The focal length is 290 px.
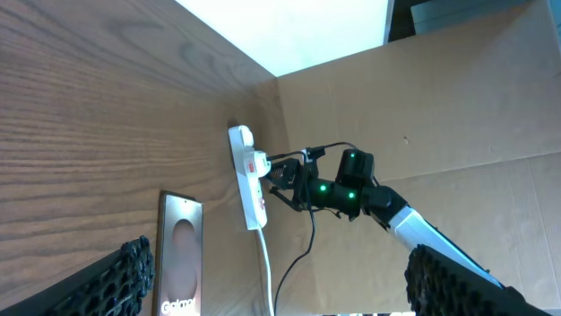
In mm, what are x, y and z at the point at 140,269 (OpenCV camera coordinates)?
(-44, 35, 90)

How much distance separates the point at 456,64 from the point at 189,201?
2.657 ft

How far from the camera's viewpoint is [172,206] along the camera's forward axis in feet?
1.193

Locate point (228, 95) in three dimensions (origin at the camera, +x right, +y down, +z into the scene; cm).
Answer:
(-10.7, -12.9, 60.4)

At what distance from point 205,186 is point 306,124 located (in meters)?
0.561

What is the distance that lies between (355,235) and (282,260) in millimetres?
314

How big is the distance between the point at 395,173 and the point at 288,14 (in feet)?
1.802

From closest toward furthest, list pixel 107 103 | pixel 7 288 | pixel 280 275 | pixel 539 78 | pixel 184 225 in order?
pixel 7 288 < pixel 107 103 < pixel 184 225 < pixel 280 275 < pixel 539 78

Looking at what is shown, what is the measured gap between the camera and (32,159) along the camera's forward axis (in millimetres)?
231

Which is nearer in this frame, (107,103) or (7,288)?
(7,288)

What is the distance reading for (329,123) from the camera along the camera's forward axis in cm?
93.4

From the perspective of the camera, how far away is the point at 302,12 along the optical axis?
61.5cm

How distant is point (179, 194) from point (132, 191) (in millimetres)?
80

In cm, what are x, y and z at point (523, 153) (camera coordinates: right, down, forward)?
(64.7, -1.3, 76.5)

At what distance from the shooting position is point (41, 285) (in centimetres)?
22.1

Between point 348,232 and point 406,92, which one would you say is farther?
point 348,232

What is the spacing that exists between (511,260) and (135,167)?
95.2 cm

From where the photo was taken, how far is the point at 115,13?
343mm

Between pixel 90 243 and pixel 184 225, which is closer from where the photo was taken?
pixel 90 243

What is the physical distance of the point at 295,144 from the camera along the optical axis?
0.975 metres

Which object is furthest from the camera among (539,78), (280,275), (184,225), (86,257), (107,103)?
(539,78)

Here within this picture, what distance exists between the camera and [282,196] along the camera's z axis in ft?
2.212

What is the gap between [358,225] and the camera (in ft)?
3.012
